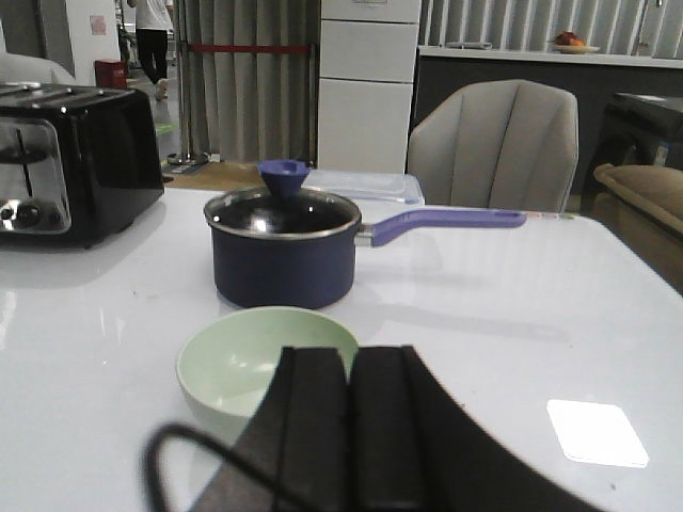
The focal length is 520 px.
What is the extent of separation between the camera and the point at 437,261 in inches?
27.79

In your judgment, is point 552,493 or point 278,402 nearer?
point 552,493

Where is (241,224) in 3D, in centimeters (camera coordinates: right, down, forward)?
(-10.6, -2.1, 57.7)

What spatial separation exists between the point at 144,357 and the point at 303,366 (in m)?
0.414

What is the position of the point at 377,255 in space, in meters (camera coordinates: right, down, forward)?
(0.054, 0.016, 0.715)

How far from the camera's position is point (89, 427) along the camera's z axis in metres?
0.391

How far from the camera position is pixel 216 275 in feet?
1.924

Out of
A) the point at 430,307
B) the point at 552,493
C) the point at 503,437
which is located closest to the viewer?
the point at 552,493

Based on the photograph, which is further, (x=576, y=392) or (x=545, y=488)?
(x=576, y=392)

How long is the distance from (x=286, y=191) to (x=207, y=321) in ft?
0.538

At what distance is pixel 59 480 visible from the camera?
0.345 meters

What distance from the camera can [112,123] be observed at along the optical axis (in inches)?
27.31

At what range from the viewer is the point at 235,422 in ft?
1.092

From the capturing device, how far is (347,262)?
1.896ft

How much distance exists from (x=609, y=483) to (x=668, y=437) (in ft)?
0.271

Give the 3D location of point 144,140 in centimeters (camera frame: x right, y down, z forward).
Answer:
(-28.9, -15.4, 78.9)

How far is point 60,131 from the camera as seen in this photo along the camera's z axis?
0.615m

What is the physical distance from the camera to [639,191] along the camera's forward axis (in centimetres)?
157.4

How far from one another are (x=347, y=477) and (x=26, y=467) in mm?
364

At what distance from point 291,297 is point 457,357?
17.5cm

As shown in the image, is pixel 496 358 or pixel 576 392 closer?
pixel 576 392

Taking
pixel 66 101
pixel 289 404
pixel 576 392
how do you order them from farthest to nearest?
pixel 66 101 > pixel 576 392 > pixel 289 404

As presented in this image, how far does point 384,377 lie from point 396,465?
0.025 meters
